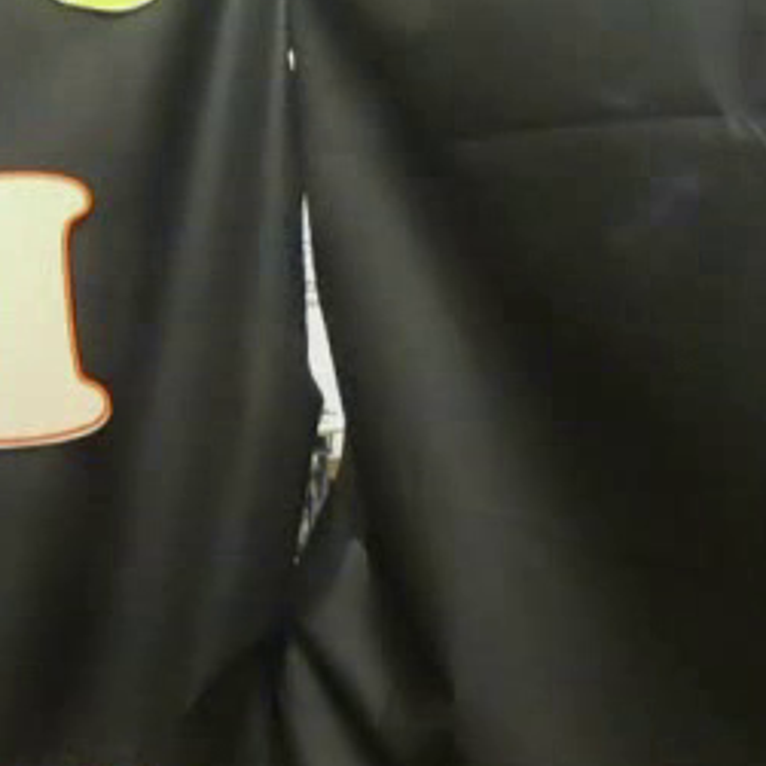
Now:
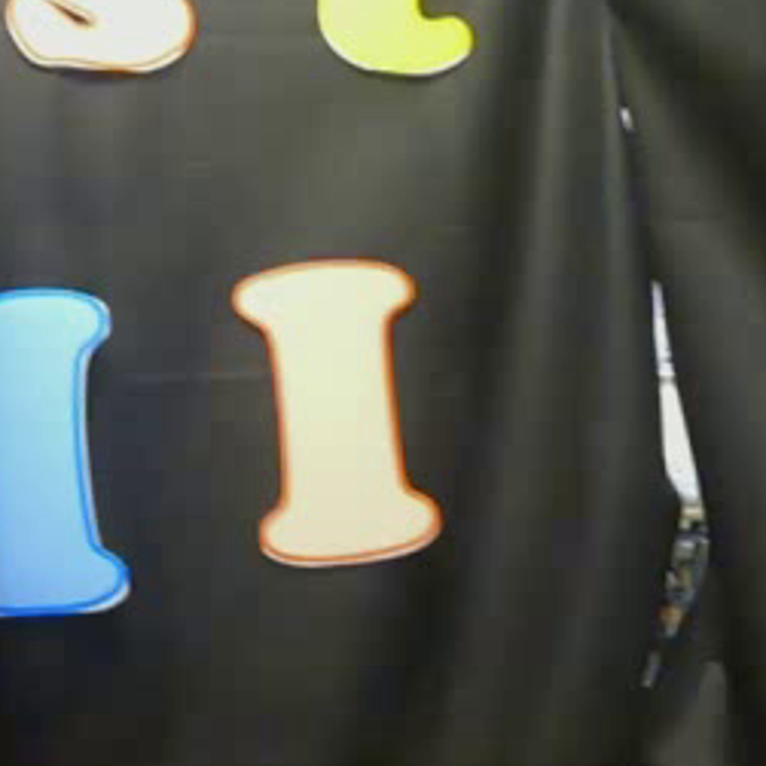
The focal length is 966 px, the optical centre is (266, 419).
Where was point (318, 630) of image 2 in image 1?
[5, 507]
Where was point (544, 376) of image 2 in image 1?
[203, 284]
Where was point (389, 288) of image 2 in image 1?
[70, 199]
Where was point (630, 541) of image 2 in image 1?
[277, 430]
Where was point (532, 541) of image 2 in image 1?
[191, 428]
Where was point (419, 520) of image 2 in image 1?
[93, 407]
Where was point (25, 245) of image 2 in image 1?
out of view
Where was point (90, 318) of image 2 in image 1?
out of view
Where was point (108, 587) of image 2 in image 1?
out of view
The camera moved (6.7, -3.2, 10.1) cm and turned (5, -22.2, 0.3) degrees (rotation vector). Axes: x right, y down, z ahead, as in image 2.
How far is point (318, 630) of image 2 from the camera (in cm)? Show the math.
In image 1: (5, 507)
Lens distortion: too large to triangulate
Depth: about 91.0 cm
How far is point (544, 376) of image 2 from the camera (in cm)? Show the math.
In image 1: (203, 284)
Lens distortion: too large to triangulate
Depth: about 94.4 cm
